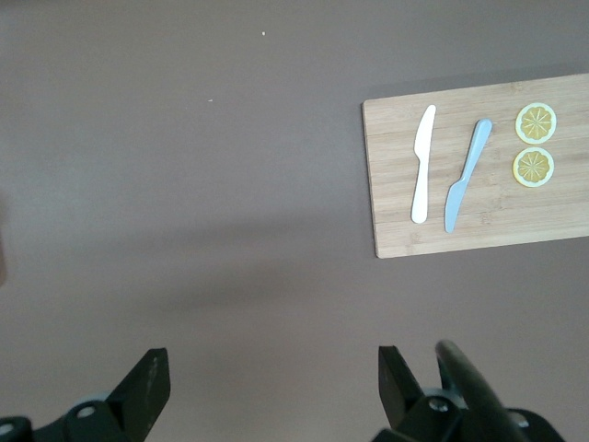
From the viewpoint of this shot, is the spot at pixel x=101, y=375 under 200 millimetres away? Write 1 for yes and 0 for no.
0
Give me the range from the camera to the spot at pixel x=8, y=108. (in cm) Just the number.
55.1
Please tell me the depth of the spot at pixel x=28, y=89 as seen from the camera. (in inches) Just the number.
21.5
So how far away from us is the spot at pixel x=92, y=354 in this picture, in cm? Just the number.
58.8
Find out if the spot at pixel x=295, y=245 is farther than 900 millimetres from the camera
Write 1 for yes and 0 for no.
0
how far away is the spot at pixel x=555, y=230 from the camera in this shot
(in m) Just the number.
0.531
